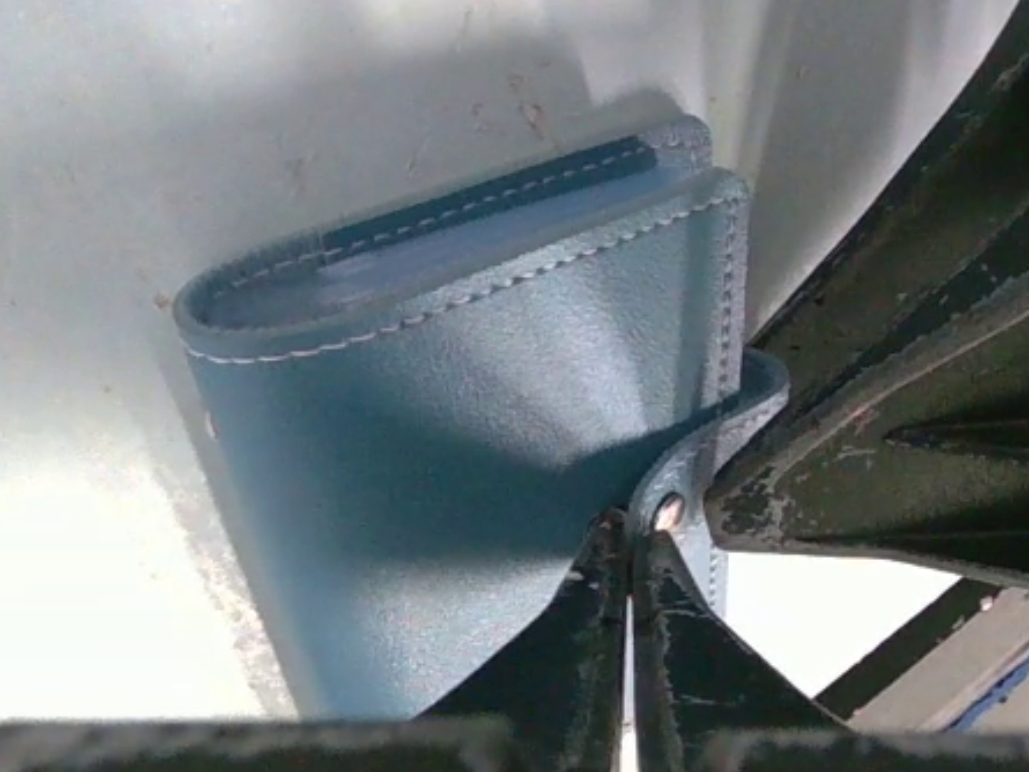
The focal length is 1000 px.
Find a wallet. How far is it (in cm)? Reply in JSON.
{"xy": [475, 375], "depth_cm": 11.9}
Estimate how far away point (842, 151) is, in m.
0.168
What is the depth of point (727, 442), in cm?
15.1
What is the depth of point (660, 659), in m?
0.093
